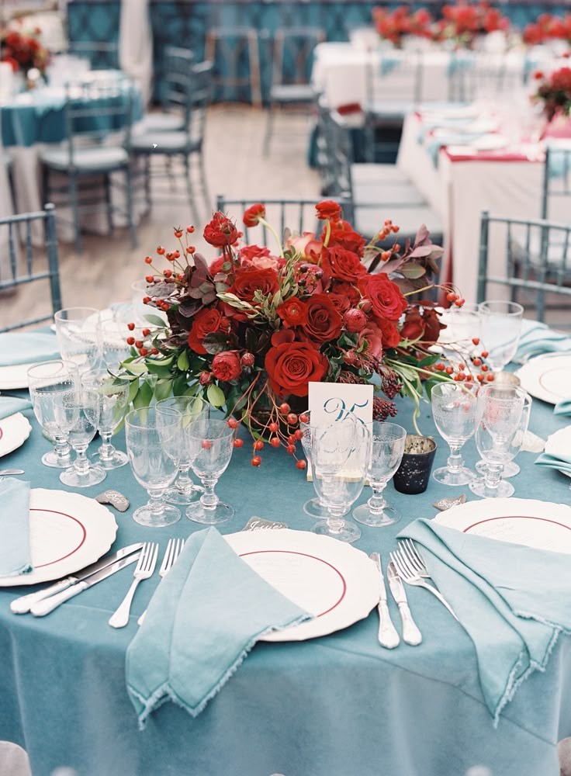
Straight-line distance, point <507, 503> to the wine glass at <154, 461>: 52 centimetres.
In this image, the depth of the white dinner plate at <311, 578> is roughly 175 centimetres.
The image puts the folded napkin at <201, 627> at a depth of 165 centimetres.
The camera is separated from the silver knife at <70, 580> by 176 centimetres.
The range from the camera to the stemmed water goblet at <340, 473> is 184 centimetres.
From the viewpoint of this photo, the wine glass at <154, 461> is 187 centimetres away.
